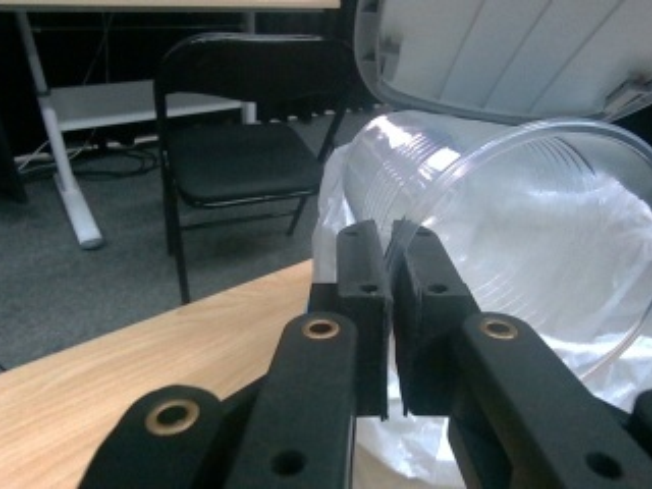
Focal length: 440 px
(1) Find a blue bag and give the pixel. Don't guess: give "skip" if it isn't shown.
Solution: skip
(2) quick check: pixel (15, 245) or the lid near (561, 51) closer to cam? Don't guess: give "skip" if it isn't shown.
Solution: The lid near (561, 51).
